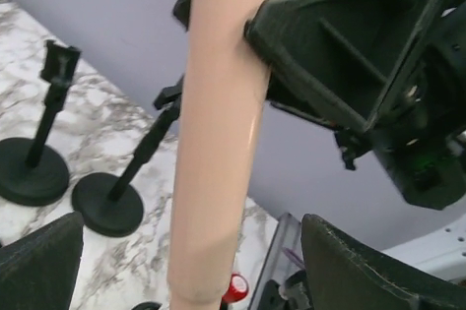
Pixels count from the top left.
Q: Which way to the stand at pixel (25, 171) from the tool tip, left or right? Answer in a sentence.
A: In this image, the stand at pixel (25, 171) sits on the gripper's left.
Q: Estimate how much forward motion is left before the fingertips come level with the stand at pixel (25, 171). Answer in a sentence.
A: The approach depth from the fingertips to the stand at pixel (25, 171) is about 24.6 cm.
